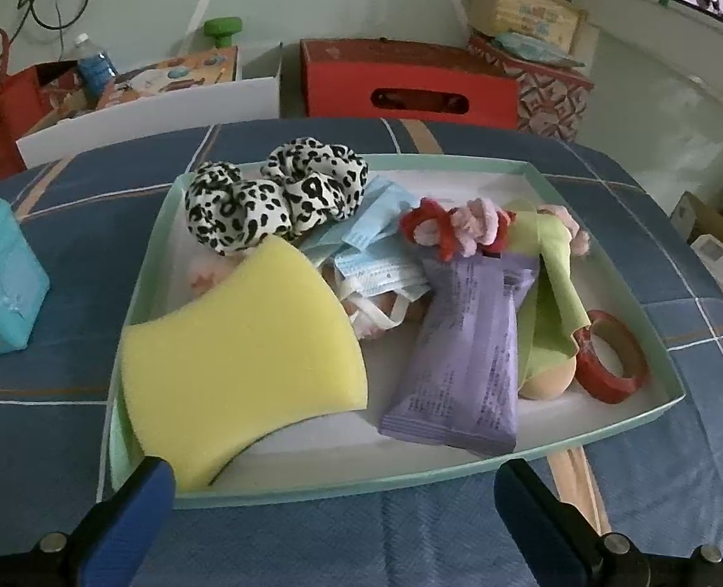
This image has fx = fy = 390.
What distance is the point at (333, 302) from the camera at?
approx. 141 millimetres
Please estimate how far the point at (333, 302) lies from the point at (230, 572).
approx. 121 millimetres
Say the depth of the point at (230, 572).
approx. 126 millimetres
How much distance separates the camera from the point at (623, 494)?
approx. 155 millimetres
What is the depth value of the point at (215, 58)?
approx. 527 millimetres
What distance separates the point at (538, 351) from the camera?
approx. 188 millimetres
How far from the camera would you say the point at (42, 473) is?
approx. 139 millimetres
Range to the point at (534, 186)?
approx. 312 millimetres
